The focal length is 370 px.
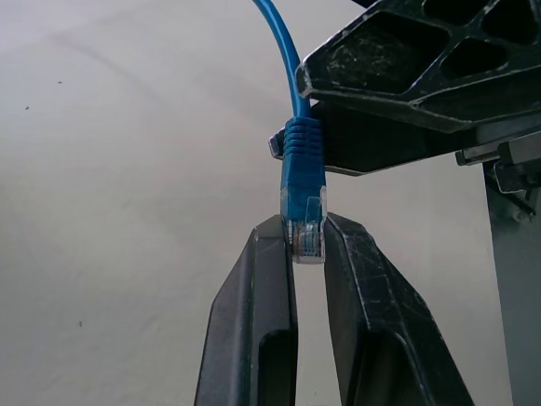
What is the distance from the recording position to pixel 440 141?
99 millimetres

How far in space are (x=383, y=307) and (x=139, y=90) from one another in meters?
0.220

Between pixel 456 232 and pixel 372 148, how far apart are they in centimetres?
18.5

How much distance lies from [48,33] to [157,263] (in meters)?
0.182

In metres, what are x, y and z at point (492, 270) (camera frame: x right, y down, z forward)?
(0.148, 0.045, 0.241)

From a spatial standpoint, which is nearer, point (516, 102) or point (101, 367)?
point (516, 102)

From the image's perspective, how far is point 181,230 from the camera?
0.179 metres

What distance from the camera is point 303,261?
0.287ft

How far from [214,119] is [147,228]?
0.321 ft

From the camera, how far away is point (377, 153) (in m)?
0.105

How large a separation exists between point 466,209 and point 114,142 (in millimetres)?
249

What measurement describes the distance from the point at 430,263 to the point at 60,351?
19.9 cm

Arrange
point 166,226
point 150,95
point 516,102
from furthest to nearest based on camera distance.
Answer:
point 150,95, point 166,226, point 516,102

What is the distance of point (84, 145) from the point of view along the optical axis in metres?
0.193

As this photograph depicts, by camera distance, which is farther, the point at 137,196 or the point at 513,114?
the point at 137,196

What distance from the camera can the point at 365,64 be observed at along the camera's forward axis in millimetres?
71

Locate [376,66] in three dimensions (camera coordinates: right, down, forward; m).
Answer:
(0.020, -0.026, 0.070)

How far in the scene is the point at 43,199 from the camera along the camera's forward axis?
16.5 centimetres

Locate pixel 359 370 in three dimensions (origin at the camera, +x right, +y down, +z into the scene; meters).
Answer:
(0.016, 0.030, 0.064)

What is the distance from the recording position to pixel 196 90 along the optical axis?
0.838ft

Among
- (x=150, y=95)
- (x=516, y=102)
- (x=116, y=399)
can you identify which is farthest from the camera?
(x=150, y=95)

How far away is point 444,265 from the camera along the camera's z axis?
0.747 feet

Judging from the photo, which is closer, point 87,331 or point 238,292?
point 238,292
